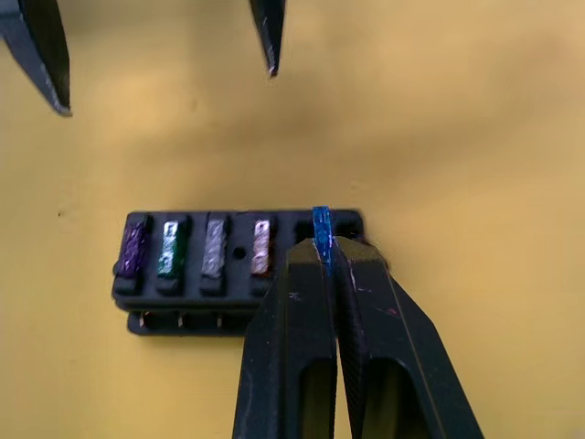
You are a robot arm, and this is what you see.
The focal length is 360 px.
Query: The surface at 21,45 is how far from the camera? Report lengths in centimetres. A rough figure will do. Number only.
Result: 11
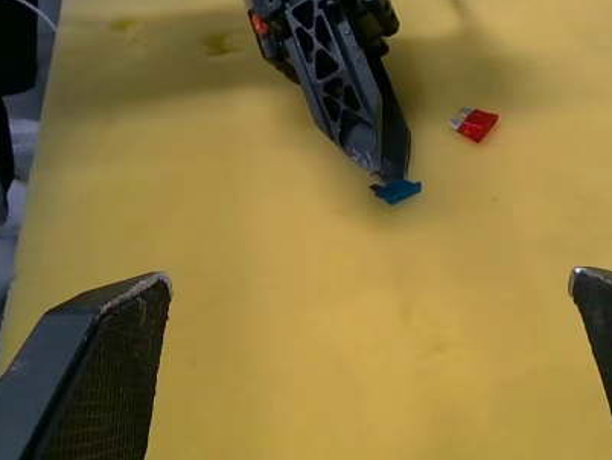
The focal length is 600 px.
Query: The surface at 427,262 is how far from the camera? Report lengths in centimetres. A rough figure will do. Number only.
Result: 25
